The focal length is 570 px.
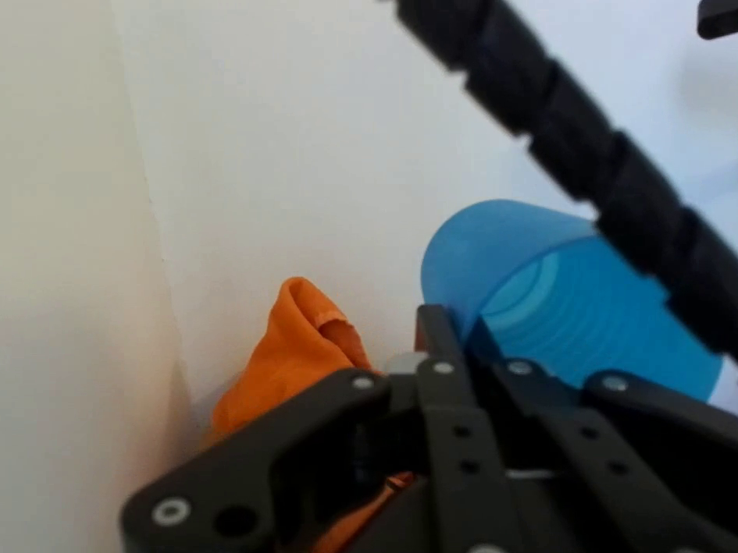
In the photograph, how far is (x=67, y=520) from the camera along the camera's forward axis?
41.6 cm

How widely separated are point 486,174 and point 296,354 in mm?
339

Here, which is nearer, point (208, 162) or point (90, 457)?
point (90, 457)

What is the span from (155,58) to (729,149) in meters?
0.698

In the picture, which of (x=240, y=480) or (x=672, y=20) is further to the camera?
(x=672, y=20)

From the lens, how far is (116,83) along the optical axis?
0.604 meters

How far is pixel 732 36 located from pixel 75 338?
2.558ft

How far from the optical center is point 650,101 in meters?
0.708

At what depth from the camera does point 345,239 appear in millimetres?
712

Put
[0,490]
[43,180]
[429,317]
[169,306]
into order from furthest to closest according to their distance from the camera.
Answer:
[169,306] → [43,180] → [0,490] → [429,317]

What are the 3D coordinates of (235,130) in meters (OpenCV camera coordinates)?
(-0.155, -0.170, 0.659)

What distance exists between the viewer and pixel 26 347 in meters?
0.388

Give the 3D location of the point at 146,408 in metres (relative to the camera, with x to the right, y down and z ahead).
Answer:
(-0.235, 0.139, 0.592)

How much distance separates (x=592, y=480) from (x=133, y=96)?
26.31 inches

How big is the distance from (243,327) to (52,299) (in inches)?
12.60

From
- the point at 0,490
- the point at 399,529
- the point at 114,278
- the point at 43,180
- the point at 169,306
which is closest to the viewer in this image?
the point at 399,529

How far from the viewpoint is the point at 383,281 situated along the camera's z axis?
73.3 cm

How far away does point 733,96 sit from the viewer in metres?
0.715

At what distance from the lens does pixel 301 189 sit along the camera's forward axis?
687mm

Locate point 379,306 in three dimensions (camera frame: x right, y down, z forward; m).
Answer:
(0.012, 0.038, 0.742)

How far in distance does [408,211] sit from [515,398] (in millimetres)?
603

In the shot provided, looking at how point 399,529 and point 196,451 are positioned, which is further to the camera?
point 196,451

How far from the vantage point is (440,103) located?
0.673m
